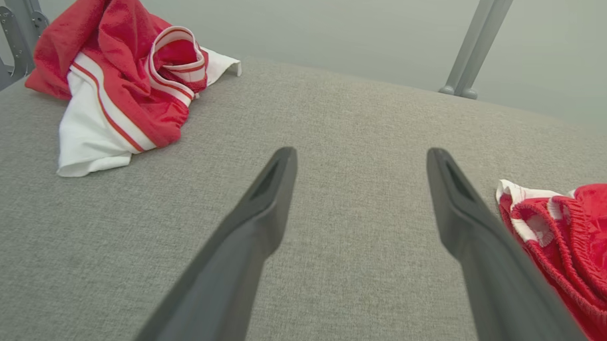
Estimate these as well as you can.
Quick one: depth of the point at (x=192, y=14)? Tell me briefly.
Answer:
The point at (x=192, y=14) has a depth from the camera of 26.9in.
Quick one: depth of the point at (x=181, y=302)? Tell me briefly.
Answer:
The point at (x=181, y=302) has a depth from the camera of 2.6in.
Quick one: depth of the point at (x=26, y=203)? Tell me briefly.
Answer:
The point at (x=26, y=203) has a depth from the camera of 9.5in.
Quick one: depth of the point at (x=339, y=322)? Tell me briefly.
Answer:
The point at (x=339, y=322) has a depth from the camera of 7.9in.
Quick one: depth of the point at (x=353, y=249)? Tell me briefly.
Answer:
The point at (x=353, y=249) has a depth from the camera of 9.1in.
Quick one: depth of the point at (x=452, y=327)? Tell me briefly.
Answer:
The point at (x=452, y=327) has a depth from the camera of 7.9in.
